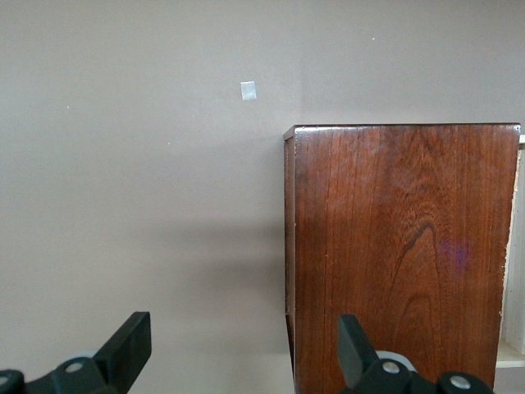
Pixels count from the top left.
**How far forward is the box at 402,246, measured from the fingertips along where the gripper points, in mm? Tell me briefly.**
That'd be 211 mm.

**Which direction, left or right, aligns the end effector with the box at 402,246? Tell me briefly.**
For the box at 402,246, it's right.

